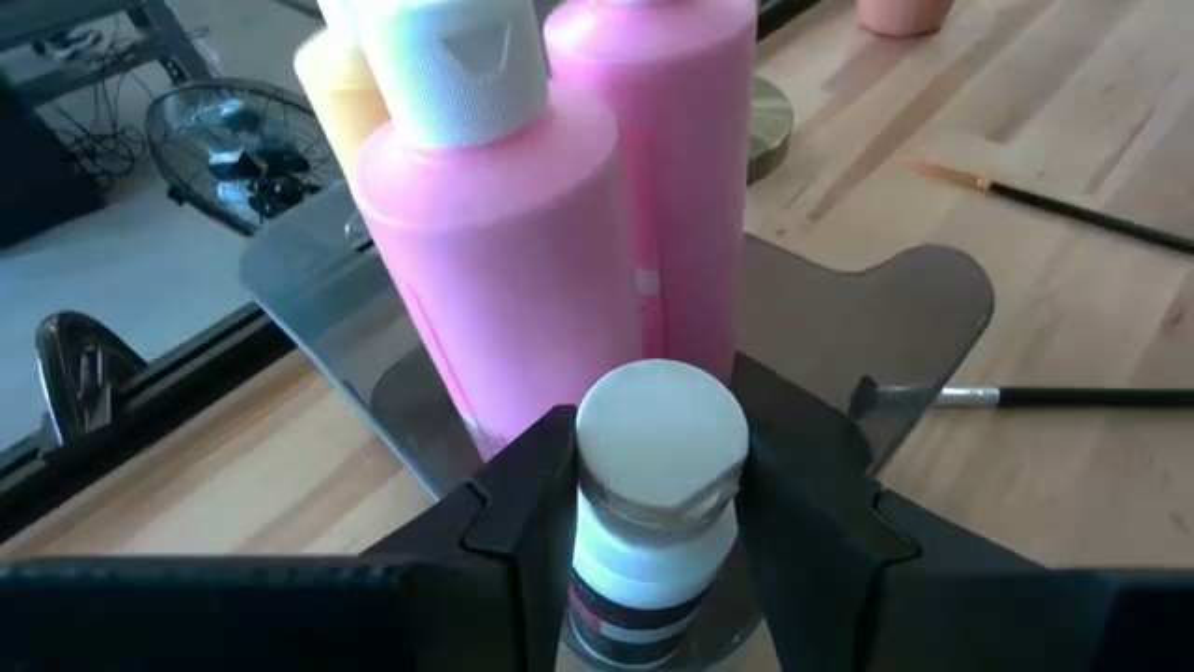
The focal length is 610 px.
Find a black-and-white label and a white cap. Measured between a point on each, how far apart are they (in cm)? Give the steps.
Black-and-white label: at (631, 635), depth: about 12.3 cm
White cap: at (454, 49), depth: about 8.5 cm
Gap in the image plane: about 10.5 cm
Depth gap = 12.3 - 8.5 = 3.8 cm
Straight-line distance = sqrt(gap in the image plane^2 + depth gap^2) = sqrt(10.5^2 + 3.8^2) = 11.2 cm
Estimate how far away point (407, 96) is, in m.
0.092
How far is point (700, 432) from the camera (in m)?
0.093
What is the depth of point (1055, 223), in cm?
27.1
